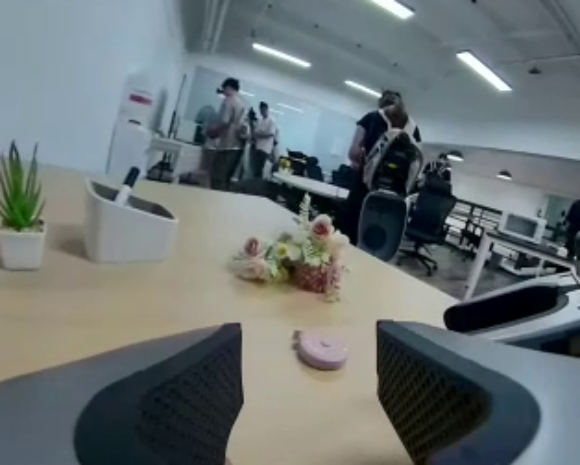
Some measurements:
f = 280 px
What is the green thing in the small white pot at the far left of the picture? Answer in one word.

Plant

how far away is the pink disc @ column 318, row 351 from the camera in this shot

The pink disc @ column 318, row 351 sits about 0.9 ft away.

how far away is the spot at column 239, row 50 from the pink disc @ column 318, row 351

Approximately 19.6 ft.

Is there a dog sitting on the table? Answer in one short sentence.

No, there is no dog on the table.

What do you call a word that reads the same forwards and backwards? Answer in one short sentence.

It is called a palindrome.

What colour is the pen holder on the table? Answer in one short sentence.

The pen holder is white.

Find the distance between the spot at column 555, row 37 and the camera.

Depth: 7.4 ft.

